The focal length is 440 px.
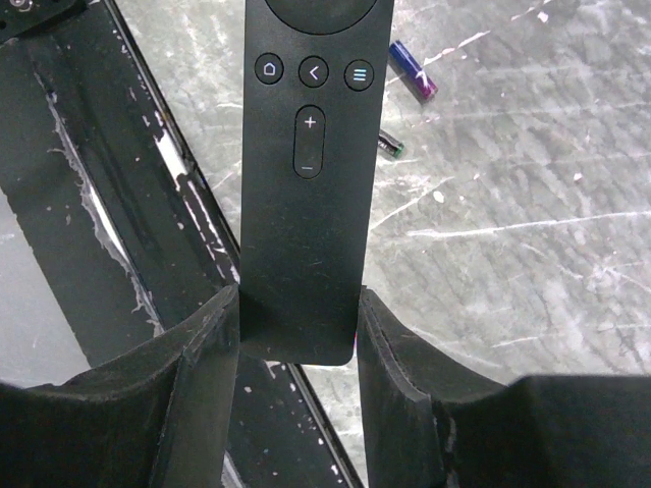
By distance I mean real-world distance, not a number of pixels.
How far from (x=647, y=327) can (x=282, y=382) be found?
247 millimetres

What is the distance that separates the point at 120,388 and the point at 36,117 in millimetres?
298

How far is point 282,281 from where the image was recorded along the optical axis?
0.446ft

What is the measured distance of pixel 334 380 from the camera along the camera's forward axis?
295 mm

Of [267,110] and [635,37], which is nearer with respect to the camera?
[267,110]

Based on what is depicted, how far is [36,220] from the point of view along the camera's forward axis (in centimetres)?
29.0

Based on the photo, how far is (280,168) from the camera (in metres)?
0.124

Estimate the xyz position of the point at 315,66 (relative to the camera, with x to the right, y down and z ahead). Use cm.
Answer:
(-0.3, -4.6, 11.3)

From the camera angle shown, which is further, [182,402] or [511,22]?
[511,22]

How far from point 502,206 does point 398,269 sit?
0.268 feet

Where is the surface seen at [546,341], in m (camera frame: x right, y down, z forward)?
(0.147, 0.065, 0.297)

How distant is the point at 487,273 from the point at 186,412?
9.88 inches

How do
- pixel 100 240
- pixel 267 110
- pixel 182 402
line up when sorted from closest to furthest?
pixel 182 402
pixel 267 110
pixel 100 240

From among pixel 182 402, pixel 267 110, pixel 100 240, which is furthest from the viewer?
pixel 100 240

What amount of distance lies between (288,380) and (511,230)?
0.180 metres

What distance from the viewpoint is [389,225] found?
0.976ft

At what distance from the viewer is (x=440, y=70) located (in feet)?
0.983

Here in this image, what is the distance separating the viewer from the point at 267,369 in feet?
0.967

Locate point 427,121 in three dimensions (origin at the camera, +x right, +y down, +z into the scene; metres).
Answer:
(0.068, -0.082, 0.299)

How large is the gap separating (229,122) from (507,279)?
215mm

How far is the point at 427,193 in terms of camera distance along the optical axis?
11.73 inches

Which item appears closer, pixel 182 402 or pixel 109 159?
pixel 182 402

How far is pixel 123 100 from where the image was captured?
296 millimetres
